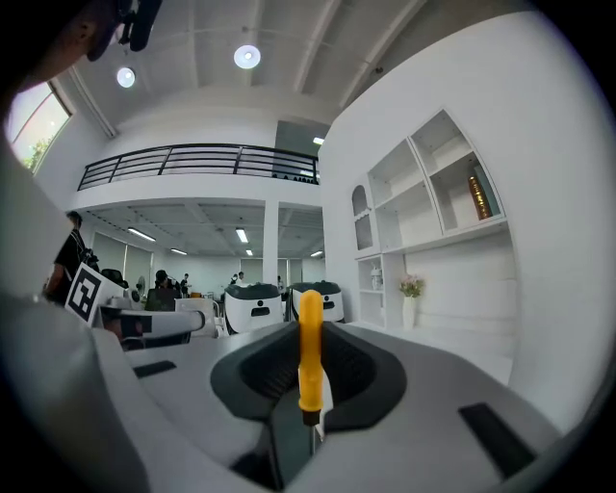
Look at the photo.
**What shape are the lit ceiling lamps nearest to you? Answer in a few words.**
round

**Report the point-to-point distance between pixel 370,191 and pixel 256,144. (Unit: cm)**
304.6cm

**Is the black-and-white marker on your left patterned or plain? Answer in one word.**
patterned

**Tell me how far into the scene pixel 364,276 sits, measured from the camera. (Unit: cm)**
113.2cm

**Which is at a greater distance from the camera, the yellow-handled screwdriver at 311,351 or pixel 399,301?**
pixel 399,301

**So how far is pixel 375,266 from the yellow-handled screwdriver at 311,351? (Unit: cm)**
105.3cm

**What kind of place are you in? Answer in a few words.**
a large indoor room with a balcony

